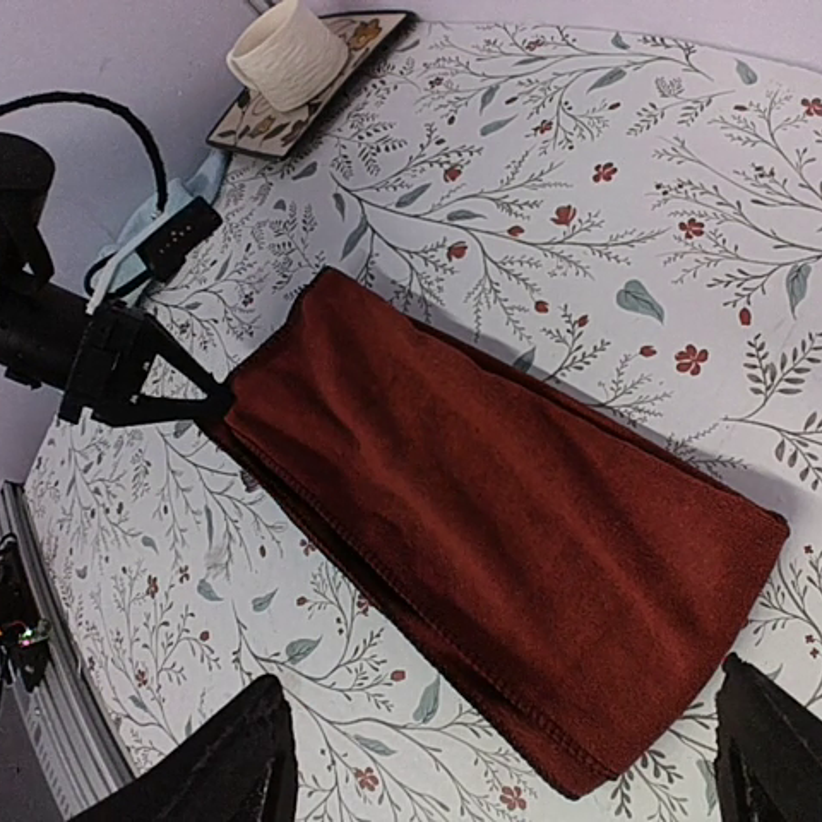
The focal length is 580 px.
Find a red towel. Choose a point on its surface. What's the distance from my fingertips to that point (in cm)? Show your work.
Where the fingertips would meet: pixel (505, 705), depth: about 9.3 cm
Red towel: pixel (569, 569), depth: about 26.2 cm
Forward = object depth - fingertip depth = 26.2 - 9.3 = 16.9 cm
Right of the fingertips: about 3.2 cm
Down from the fingertips: about 2.3 cm
Total distance = sqrt(forward^2 + right^2 + down^2) = sqrt(16.9^2 + 3.2^2 + 2.3^2) = 17.4 cm
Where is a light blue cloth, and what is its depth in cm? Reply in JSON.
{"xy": [208, 180], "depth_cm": 55.6}
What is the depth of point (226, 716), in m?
0.075
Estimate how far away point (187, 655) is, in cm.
36.0
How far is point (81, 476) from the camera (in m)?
0.503
